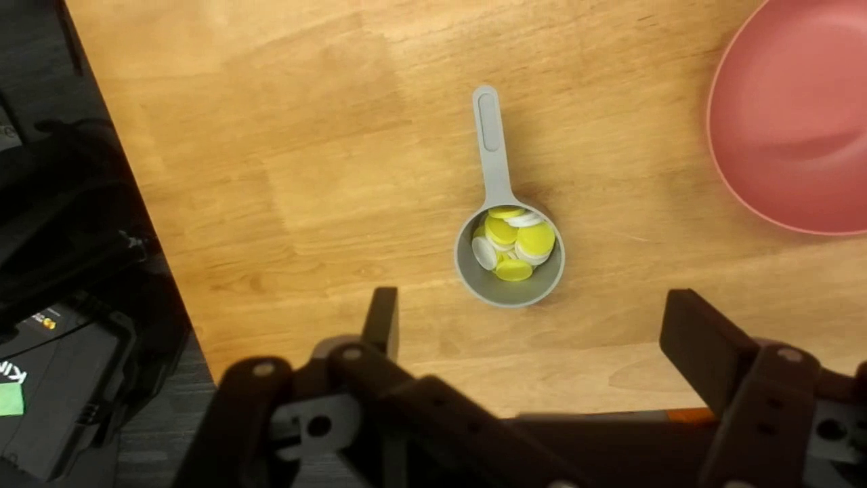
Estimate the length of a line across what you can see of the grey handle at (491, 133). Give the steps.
True size: about 8.7 cm
Edge pixels: (486, 85), (500, 205)
Size in pixels = sqrt((500 - 486)^2 + (205 - 85)^2) = 121 px
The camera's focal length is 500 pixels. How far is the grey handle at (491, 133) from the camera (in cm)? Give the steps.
Depth = focal length * true size / size in pixels = 500 * 8.7 / 121 = 36.0 cm
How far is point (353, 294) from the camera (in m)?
0.498
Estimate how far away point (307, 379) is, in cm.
11.4
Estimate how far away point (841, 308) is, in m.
0.402
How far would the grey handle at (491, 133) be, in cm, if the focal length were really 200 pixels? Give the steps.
Depth = focal length * true size / size in pixels = 200 * 8.7 / 121 = 14.4 cm
